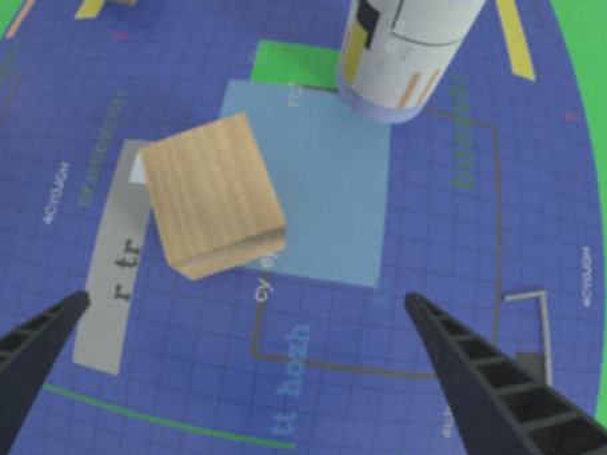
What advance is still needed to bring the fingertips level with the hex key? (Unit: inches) Something like 1.1 inches.
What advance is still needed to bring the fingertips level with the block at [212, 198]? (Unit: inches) Something like 1.0 inches.
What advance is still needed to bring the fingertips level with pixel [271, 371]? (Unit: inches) Something like 0.9 inches.
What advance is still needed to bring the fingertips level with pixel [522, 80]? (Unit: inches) Something like 4.6 inches.
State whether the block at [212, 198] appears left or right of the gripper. I'm going with left.
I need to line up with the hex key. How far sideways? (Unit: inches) 5.8 inches right, roughly.
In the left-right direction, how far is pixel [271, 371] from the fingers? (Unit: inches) 0.3 inches right, more or less.
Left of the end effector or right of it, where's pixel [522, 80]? Right, judging by the image.
